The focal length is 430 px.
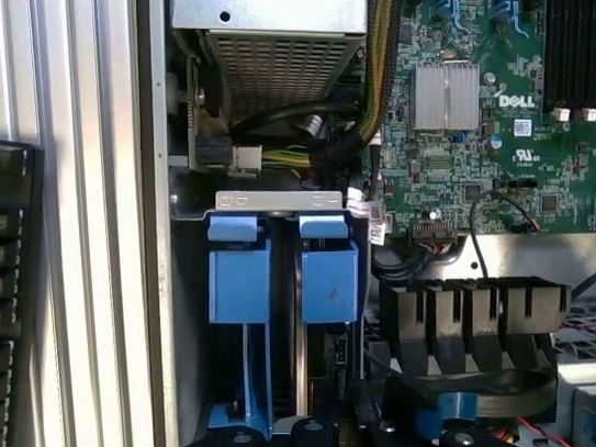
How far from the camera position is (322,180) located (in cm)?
24.4

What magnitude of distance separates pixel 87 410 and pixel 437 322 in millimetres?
256

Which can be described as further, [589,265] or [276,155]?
[589,265]

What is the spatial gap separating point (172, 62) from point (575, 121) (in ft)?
0.926

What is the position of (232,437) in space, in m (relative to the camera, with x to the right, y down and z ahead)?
(-0.015, 0.050, 0.099)

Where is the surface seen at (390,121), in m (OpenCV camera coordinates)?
(0.061, -0.068, 0.285)

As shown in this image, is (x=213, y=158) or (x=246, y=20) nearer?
(x=246, y=20)

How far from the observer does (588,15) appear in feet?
0.940

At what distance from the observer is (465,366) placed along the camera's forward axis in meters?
0.221

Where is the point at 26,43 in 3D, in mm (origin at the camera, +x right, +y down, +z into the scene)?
(-178, -118, 285)

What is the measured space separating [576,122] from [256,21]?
0.263 metres

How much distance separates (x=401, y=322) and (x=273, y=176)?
10.1 centimetres

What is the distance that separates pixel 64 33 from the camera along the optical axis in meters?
0.286

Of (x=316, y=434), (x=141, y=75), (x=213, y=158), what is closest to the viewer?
(x=316, y=434)

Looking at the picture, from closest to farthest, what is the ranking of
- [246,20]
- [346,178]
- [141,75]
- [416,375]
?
[246,20] → [416,375] → [346,178] → [141,75]

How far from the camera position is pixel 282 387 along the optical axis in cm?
20.0

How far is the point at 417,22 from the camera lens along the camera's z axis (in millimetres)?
281

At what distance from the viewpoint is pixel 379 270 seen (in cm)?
28.2

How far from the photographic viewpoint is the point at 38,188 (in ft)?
0.933

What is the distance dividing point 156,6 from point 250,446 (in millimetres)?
123

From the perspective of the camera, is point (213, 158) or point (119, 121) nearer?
point (213, 158)

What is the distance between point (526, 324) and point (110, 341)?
0.887 ft

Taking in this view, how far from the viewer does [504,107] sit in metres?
0.291
